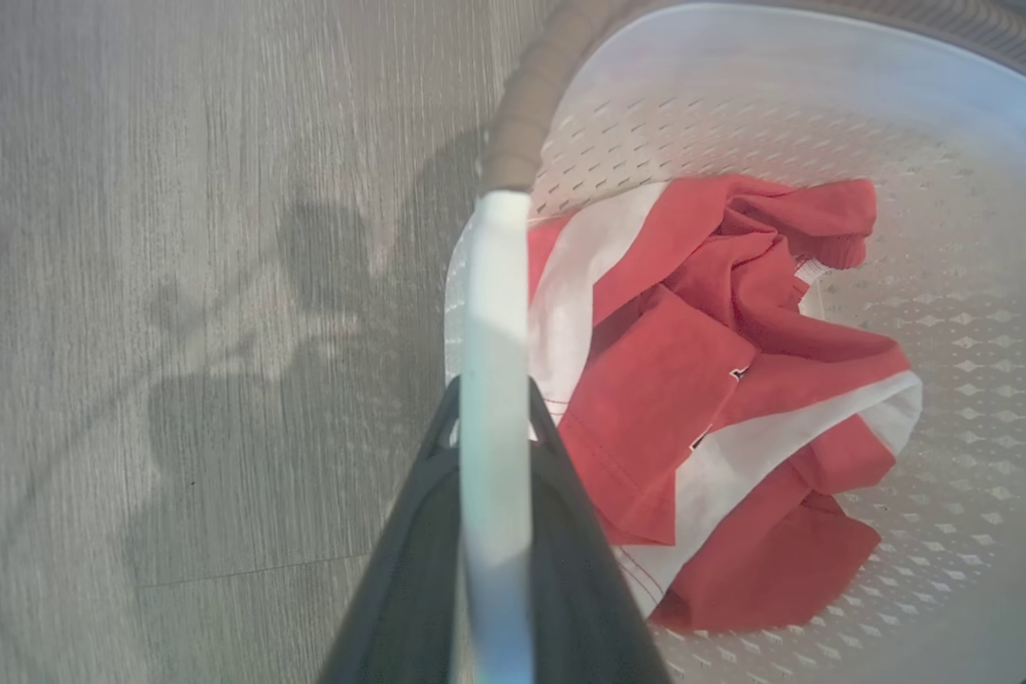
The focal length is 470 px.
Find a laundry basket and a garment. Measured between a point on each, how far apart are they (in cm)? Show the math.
Laundry basket: at (912, 93), depth ~ 16.1 cm
Garment: at (701, 383), depth ~ 18.0 cm
Offset in the image plane ~ 12.8 cm
Depth offset = 18.0 - 16.1 = 1.9 cm
Straight-line distance = sqrt(offset in the image plane**2 + depth offset**2) = sqrt(12.8**2 + 1.9**2) = 12.9 cm
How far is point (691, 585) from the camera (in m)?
0.191
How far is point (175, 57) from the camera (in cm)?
20.7
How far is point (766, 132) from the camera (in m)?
0.184
